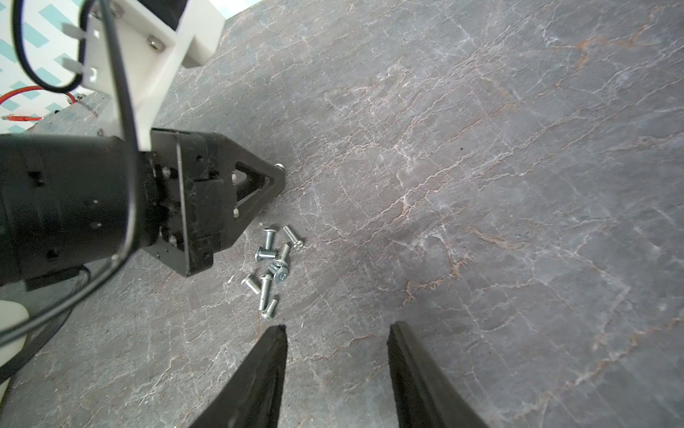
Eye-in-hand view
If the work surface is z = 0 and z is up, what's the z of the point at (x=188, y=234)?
roughly 7.4 cm

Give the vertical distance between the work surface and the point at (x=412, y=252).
roughly 0.0 cm

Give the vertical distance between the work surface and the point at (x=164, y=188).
roughly 8.5 cm

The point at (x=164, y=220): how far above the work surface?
roughly 7.5 cm

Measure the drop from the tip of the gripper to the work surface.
roughly 6.2 cm

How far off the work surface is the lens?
roughly 16.5 cm

